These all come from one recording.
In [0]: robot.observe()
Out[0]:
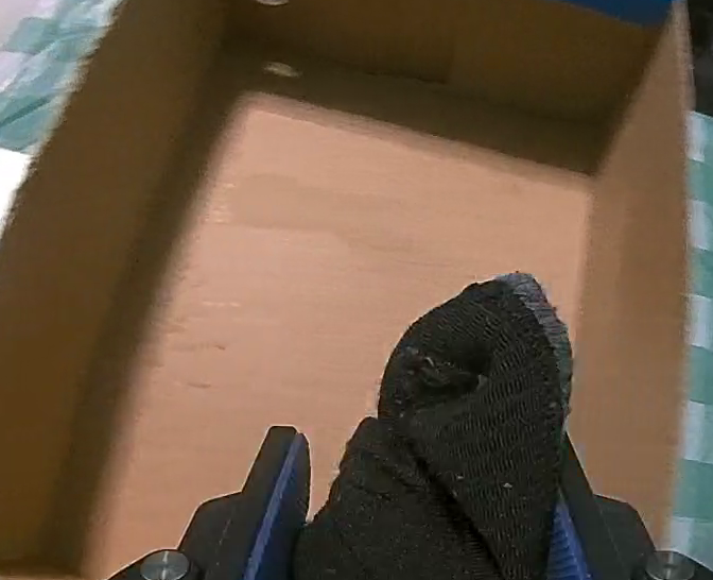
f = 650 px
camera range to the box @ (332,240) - 32.2 cm
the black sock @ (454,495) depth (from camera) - 9.2 cm
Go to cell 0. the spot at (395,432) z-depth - 10.1 cm
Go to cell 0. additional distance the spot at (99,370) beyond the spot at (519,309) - 19.1 cm
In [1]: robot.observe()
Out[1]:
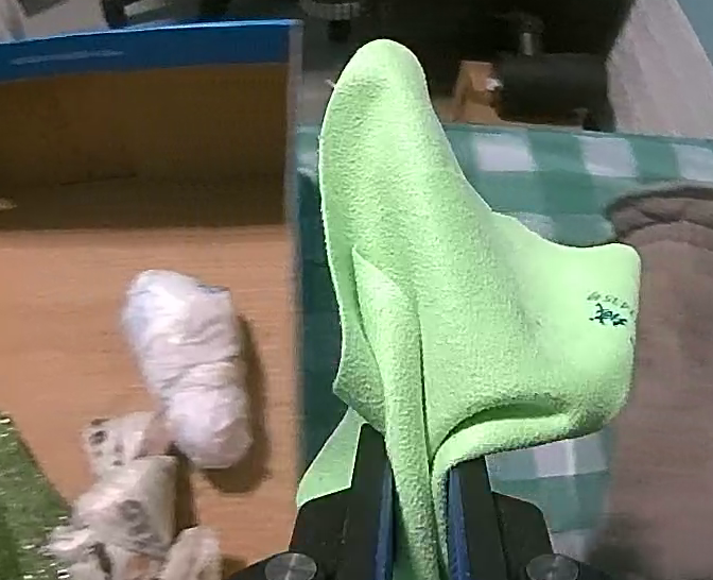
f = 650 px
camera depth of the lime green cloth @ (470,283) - 11.3 cm
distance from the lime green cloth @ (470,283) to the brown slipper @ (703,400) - 23.2 cm
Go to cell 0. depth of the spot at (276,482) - 10.0 cm
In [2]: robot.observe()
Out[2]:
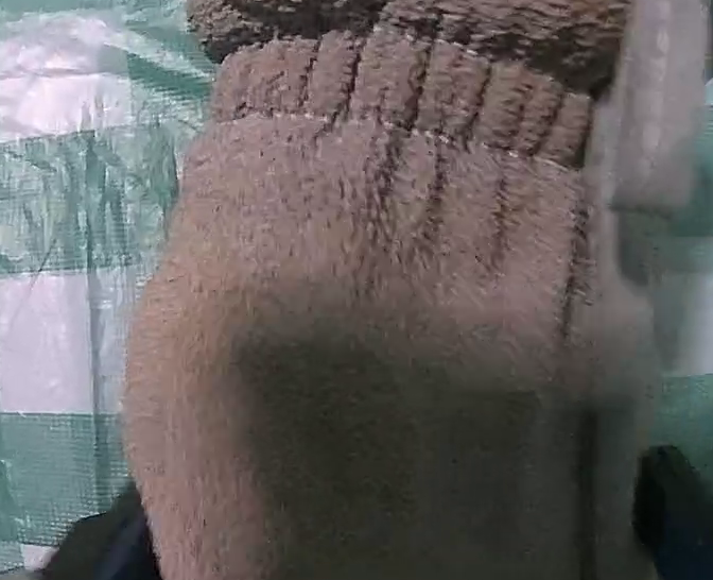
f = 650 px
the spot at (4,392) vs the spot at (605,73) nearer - The spot at (605,73)
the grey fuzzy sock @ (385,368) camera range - 8.2 cm
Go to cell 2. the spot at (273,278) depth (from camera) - 8.0 cm
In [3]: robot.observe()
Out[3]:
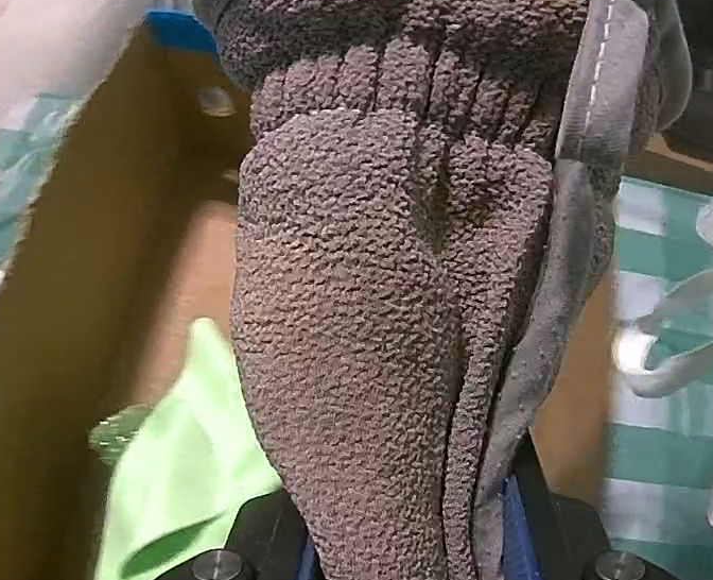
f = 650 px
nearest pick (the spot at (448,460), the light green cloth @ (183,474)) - The spot at (448,460)
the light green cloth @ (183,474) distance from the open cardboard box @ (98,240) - 12.0 cm
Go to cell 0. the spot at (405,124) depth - 34.7 cm
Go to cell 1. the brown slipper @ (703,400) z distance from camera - 28.2 cm
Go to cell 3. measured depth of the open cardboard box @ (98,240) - 29.9 cm
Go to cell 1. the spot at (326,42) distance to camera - 142.9 cm
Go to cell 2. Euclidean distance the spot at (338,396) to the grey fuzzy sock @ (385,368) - 0.7 cm
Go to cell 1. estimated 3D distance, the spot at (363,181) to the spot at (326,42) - 141.8 cm
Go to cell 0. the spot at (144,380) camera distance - 29.3 cm
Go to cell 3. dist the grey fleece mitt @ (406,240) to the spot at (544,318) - 2.4 cm
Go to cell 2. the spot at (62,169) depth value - 13.4 cm
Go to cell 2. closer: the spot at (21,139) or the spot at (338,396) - The spot at (338,396)
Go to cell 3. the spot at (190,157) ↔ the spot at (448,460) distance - 32.8 cm
